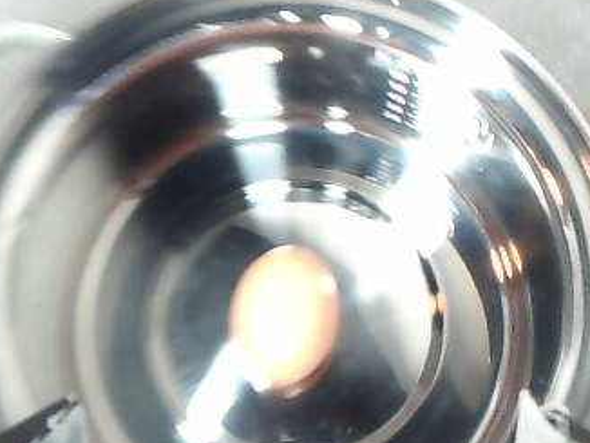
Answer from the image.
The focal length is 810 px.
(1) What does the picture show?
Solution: A brownish-orange egg sits in a shiny metal bowl, seen from above, with gripper tips at the lower corners.
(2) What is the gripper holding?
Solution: The gripper doesn't appear to be holding anything.
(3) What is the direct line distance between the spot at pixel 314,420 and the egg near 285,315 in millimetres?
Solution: 47 mm.
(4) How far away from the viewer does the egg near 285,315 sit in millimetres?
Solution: 356 mm.
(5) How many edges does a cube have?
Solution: A cube has 12 edges.
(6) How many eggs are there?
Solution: Just one.
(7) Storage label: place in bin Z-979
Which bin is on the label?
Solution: The label says bin Z-979.
